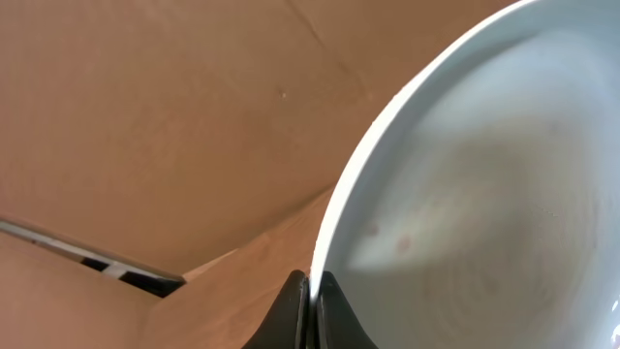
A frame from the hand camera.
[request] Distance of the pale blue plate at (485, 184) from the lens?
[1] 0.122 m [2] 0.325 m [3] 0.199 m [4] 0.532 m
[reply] [1] 0.122 m
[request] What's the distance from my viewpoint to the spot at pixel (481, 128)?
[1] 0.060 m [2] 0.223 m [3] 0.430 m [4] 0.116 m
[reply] [4] 0.116 m
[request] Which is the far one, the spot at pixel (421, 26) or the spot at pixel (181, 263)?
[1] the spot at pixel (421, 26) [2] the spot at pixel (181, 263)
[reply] [2] the spot at pixel (181, 263)
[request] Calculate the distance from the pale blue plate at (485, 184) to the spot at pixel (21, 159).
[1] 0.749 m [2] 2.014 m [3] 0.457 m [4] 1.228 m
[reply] [1] 0.749 m
